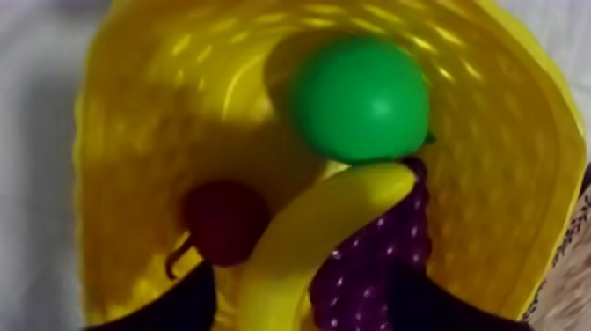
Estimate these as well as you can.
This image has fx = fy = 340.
1. Which has less clearance from the photo's top edge, the banana or the green fruit at x=358, y=91?
The green fruit.
2. Turn the image a quarter turn anticlockwise: which of the banana or the green fruit at x=358, y=91 is then nearer the left-hand edge?
The green fruit.
